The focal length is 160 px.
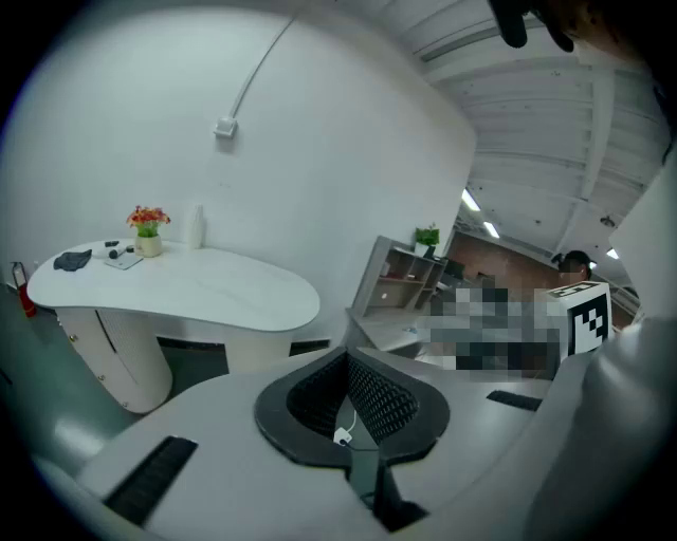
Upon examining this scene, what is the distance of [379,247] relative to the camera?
1054mm

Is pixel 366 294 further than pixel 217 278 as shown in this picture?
Yes

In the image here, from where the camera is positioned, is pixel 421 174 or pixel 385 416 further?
pixel 421 174

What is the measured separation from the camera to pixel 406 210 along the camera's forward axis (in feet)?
3.620

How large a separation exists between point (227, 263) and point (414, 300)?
144.5 centimetres

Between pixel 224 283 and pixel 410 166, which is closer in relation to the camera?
pixel 224 283

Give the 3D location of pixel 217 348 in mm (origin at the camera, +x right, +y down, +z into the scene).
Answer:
(-856, 534, 859)

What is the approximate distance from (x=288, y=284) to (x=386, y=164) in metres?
0.928

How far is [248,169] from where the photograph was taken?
614 millimetres

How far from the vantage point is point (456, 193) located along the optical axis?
50.94 inches

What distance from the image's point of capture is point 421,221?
1209 millimetres

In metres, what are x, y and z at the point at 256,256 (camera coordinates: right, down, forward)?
(-0.460, -0.073, 0.786)

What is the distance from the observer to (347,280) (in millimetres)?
1106

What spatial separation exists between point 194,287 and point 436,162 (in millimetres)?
1671

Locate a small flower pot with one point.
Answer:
[149,228]

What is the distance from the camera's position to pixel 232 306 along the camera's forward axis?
15.14 inches

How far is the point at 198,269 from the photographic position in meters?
0.468

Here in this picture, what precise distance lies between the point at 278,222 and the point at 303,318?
549mm
